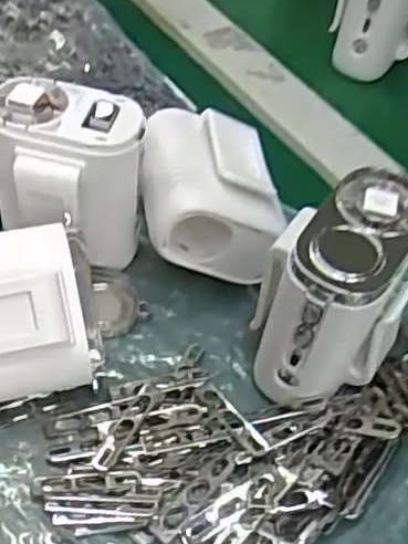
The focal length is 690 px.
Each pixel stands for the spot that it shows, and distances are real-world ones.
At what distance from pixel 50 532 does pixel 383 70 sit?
37.7cm

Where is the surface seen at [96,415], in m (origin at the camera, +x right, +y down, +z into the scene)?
(-0.045, 0.060, 0.283)

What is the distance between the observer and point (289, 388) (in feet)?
0.94

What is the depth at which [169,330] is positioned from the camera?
1.060 feet

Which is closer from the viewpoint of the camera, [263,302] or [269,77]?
[263,302]

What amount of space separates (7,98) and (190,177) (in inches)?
3.32

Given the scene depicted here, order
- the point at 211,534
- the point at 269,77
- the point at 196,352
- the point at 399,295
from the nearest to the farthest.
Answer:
the point at 211,534 < the point at 399,295 < the point at 196,352 < the point at 269,77

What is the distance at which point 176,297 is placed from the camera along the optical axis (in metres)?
0.34

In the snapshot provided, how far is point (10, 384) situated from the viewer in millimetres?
269

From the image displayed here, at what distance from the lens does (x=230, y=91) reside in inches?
18.38

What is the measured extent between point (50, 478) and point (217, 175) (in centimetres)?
14.7

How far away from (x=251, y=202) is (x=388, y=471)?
127 mm

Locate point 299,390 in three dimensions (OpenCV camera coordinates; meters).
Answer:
(0.040, 0.050, 0.287)

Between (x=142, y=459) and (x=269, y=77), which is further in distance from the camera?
(x=269, y=77)

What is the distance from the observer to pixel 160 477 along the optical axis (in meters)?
0.26

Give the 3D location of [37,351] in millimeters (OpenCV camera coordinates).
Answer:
(-65, 31, 262)

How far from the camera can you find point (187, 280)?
0.34m

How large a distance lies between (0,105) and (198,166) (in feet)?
0.29

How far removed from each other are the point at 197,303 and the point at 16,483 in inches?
4.88

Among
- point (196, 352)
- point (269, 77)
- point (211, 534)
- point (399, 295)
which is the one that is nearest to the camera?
point (211, 534)

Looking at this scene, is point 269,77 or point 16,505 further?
point 269,77

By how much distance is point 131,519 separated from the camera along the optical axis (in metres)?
0.25

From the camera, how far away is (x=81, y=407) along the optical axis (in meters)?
0.28
